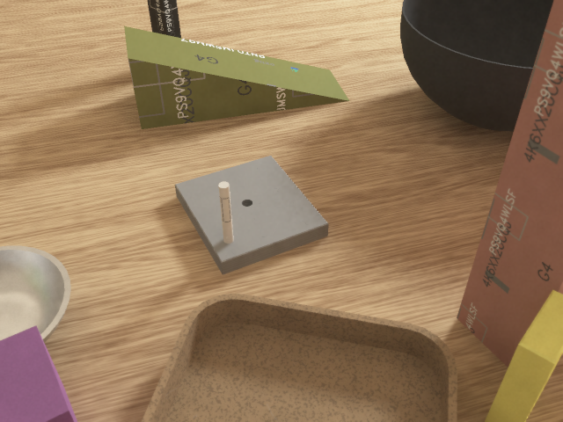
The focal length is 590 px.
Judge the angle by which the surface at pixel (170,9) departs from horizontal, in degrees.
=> 90
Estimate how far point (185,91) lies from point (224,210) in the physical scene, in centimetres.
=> 14.2
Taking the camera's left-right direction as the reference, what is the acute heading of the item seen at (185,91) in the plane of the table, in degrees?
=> 14
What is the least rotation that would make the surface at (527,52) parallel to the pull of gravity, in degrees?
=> 44
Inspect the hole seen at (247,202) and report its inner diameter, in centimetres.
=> 0.6
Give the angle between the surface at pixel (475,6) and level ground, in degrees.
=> 76
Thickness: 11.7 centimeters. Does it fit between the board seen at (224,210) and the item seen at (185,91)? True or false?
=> false
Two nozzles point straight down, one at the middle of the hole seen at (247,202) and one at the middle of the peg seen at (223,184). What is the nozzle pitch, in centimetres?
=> 3.3
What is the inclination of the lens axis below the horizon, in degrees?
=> 42
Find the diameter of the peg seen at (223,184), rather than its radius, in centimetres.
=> 0.5
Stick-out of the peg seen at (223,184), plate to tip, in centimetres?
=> 4.0
